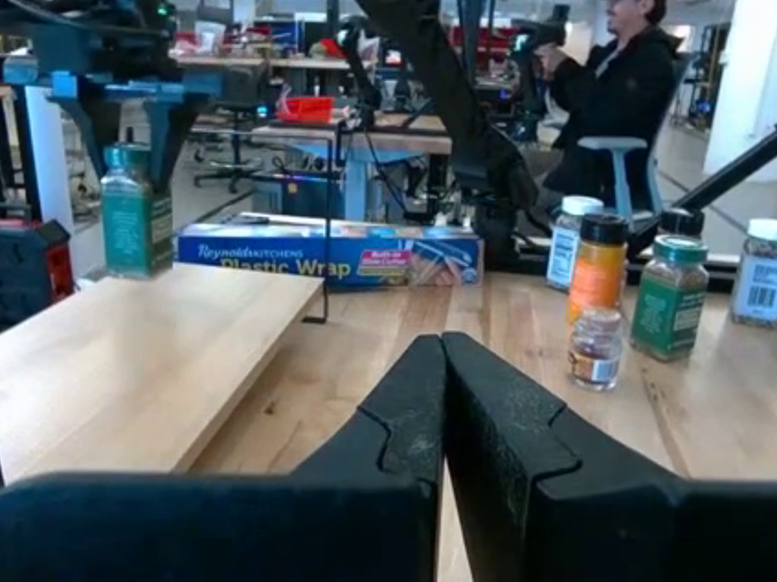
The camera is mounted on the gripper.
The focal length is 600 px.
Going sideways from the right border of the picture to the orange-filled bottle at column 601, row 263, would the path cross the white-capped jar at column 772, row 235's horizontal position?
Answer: yes
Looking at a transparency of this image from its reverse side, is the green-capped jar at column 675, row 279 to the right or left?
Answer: left
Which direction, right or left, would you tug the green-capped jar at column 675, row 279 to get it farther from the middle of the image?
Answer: right
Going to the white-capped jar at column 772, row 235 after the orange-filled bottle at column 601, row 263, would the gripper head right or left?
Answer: right
